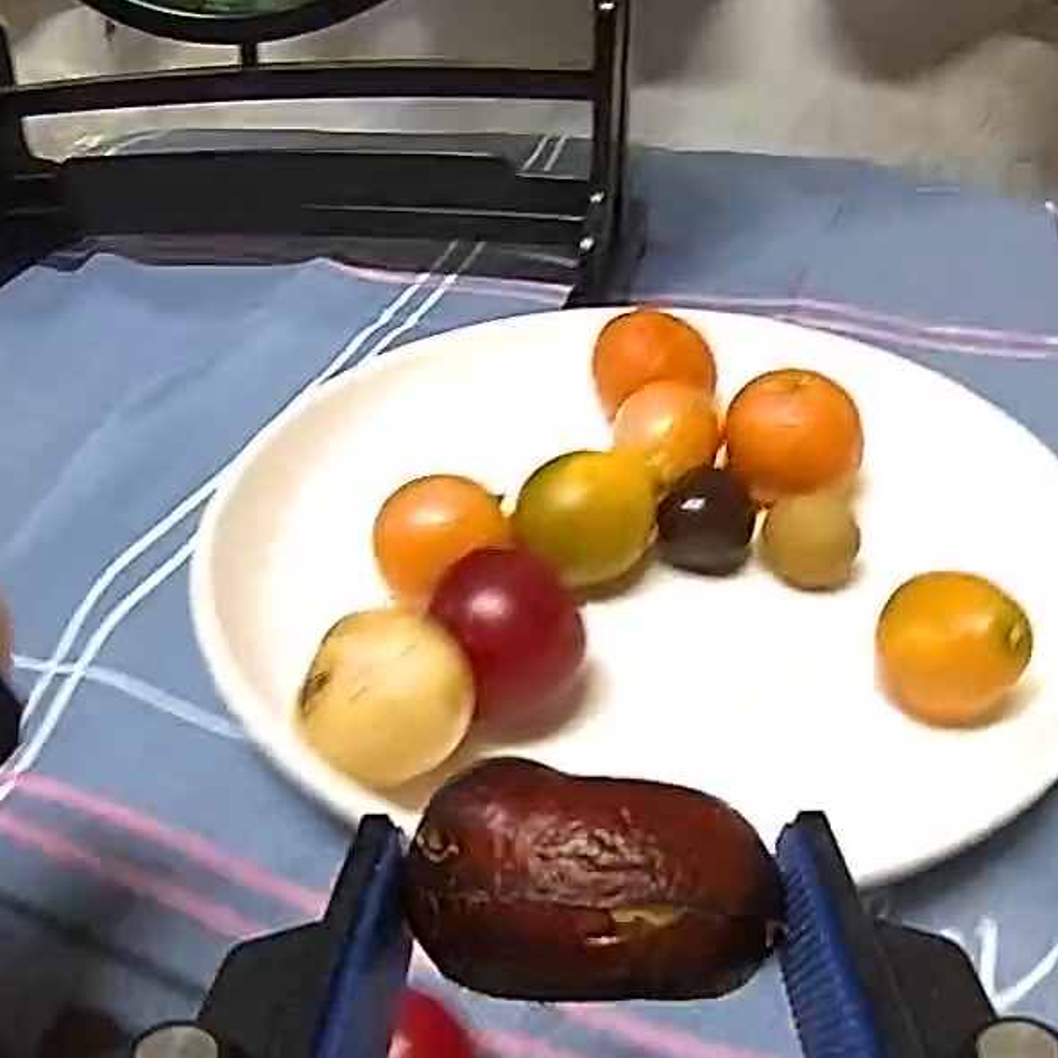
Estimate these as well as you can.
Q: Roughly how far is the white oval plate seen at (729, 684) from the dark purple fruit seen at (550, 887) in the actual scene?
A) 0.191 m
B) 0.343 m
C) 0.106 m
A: A
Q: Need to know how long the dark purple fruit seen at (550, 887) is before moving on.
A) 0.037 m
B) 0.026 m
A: A
